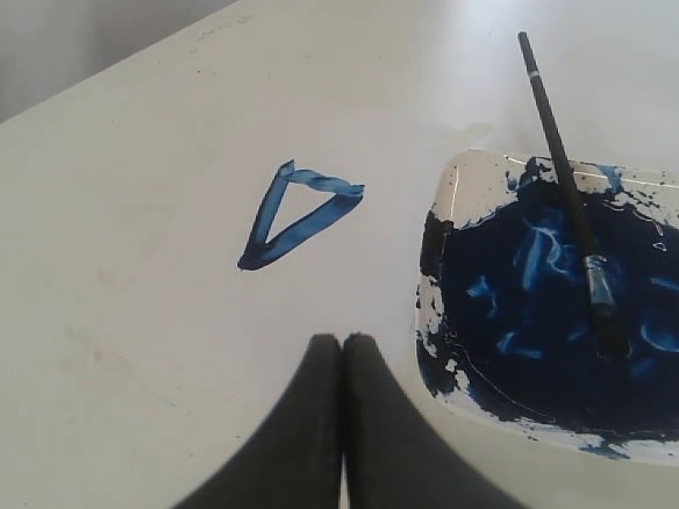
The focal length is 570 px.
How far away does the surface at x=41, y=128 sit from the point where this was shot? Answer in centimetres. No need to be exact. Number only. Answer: 56
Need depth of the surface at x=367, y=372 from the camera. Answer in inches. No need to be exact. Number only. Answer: 4
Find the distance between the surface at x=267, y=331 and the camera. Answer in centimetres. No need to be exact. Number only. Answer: 42
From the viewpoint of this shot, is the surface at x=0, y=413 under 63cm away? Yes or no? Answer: yes
